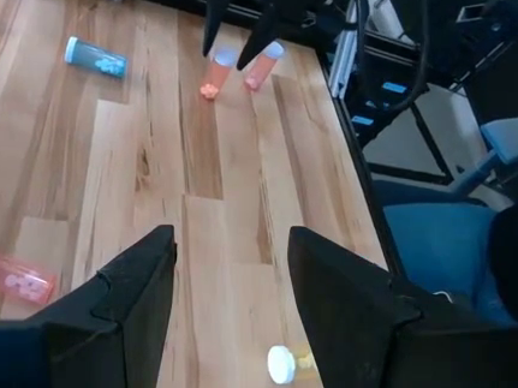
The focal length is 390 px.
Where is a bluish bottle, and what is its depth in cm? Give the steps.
Pixel: (84, 54)
Opposite edges: (66, 48), (126, 65)
Span in the image = √((126 - 66)² + (65 - 48)²) = 62 px
True span ≈ 6.3 cm
Distance = focal length × true span / span in the image = 390 × 6.3 / 62 = 39.6 cm
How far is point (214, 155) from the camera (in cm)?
41.2
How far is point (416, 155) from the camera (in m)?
2.00
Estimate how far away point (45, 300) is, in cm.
27.6
